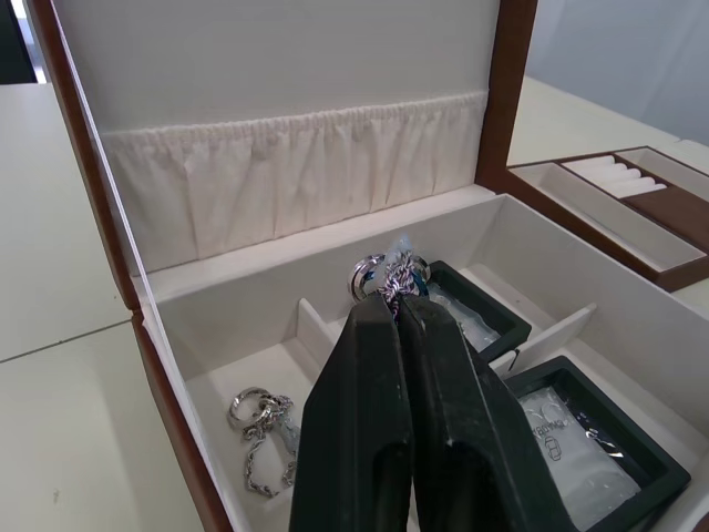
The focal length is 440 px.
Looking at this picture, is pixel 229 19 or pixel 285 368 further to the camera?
pixel 285 368

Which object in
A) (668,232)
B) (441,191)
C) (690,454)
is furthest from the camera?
(668,232)

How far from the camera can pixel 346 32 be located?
19.4 centimetres

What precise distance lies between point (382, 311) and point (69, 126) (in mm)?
121

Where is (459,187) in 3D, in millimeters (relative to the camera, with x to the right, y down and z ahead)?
(66, -49, 277)

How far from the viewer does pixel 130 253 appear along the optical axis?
0.169 meters

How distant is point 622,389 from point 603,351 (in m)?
0.022

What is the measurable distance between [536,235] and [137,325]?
21.4 cm

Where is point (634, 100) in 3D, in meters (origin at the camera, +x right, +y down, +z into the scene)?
(0.478, -0.281, 0.740)

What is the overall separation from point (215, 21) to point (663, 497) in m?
0.248

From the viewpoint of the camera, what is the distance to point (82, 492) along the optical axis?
16.7 centimetres

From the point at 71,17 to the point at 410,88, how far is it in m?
0.150

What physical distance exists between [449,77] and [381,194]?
75mm

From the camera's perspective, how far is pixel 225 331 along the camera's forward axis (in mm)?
190

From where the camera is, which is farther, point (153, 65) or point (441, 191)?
point (441, 191)

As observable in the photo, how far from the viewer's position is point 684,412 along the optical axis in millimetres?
217

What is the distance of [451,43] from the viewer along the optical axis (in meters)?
0.232

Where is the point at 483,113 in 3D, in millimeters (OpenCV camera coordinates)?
(78, -92, 266)

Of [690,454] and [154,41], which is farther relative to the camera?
[690,454]

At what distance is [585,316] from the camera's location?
236 mm

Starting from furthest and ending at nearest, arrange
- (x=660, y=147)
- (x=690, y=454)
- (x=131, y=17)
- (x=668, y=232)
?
(x=660, y=147) → (x=668, y=232) → (x=690, y=454) → (x=131, y=17)

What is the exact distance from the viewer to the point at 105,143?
0.505 feet

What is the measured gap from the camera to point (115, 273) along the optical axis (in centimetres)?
16.4
